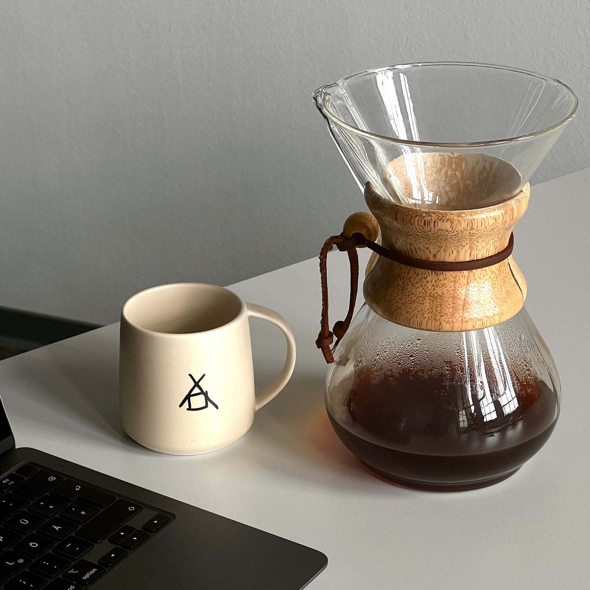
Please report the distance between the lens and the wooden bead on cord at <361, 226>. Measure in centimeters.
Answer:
around 64.3 cm
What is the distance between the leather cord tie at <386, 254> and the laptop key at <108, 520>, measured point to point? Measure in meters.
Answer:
around 0.203 m
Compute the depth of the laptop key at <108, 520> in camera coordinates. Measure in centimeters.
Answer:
around 61.1 cm
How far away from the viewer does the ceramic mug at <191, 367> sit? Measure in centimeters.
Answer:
around 64.4 cm
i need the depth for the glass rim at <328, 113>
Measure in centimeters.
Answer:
around 60.3 cm
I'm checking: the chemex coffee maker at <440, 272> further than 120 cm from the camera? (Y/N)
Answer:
N
